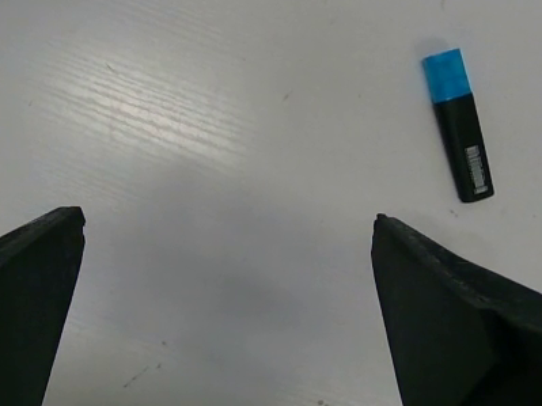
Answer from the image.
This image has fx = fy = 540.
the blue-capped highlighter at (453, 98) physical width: 26 mm
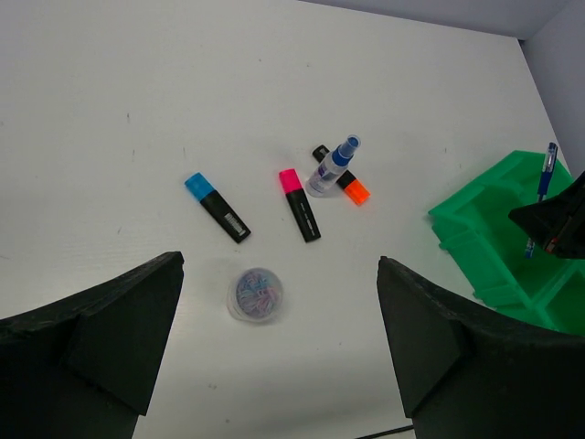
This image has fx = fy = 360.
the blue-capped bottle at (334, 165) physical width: 30 mm
